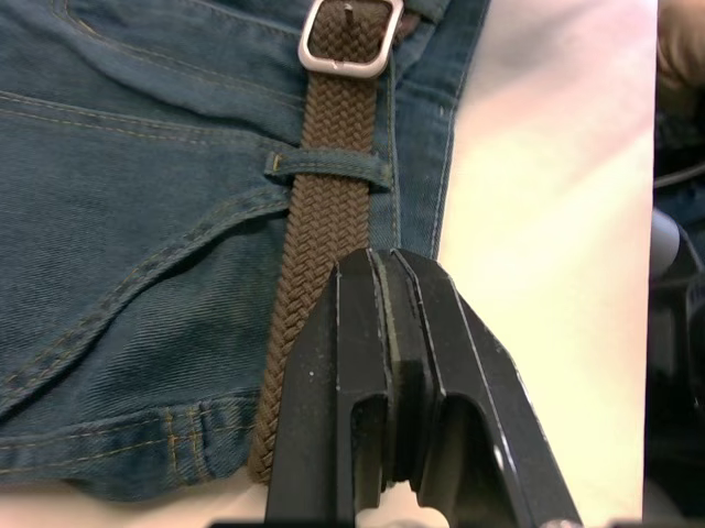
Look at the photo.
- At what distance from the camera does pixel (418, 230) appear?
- 13.8cm
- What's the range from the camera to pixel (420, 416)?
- 6.2cm
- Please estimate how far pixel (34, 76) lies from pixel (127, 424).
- 12.1cm
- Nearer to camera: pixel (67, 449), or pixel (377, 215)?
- Pixel (67, 449)
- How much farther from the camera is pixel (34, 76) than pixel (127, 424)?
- 4.2cm
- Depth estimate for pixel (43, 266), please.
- 11.5cm
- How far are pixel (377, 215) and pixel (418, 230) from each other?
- 1.7cm
